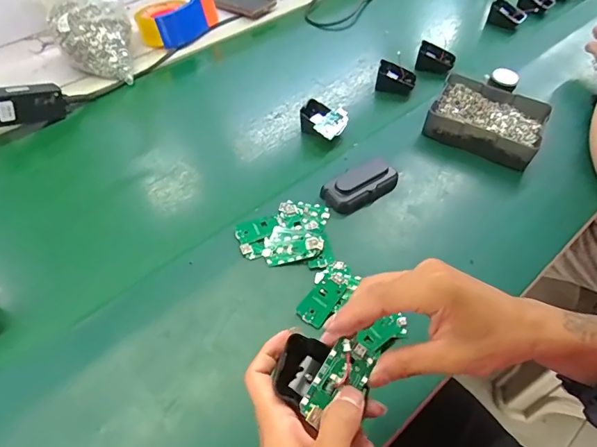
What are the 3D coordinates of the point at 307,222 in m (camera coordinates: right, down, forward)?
(0.011, -0.001, 0.534)

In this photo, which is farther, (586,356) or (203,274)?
(203,274)

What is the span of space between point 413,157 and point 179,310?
0.400 m

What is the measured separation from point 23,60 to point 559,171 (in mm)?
950

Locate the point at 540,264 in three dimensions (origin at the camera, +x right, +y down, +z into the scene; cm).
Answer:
(29.2, 5.0, 50.8)

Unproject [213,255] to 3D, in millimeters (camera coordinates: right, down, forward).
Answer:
(-103, 39, 504)

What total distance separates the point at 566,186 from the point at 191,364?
55.6cm

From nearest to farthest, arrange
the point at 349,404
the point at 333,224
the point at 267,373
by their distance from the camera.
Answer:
the point at 349,404
the point at 267,373
the point at 333,224

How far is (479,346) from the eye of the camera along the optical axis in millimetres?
274

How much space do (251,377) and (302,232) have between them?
0.249 m

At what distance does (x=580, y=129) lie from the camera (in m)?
0.656

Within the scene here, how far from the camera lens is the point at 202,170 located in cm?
94.9

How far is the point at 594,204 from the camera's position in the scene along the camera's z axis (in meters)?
0.573

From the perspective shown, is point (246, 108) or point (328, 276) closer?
point (328, 276)

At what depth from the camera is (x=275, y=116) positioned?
68.7 centimetres

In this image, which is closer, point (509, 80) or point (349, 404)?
point (349, 404)

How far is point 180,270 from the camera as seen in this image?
1.624 ft

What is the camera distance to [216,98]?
0.935 metres

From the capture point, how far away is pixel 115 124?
81.5 centimetres

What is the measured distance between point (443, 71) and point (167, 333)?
0.637m

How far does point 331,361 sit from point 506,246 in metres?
0.347

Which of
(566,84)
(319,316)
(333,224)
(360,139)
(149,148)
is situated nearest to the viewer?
(319,316)

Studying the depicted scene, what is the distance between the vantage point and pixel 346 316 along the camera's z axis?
0.934 feet
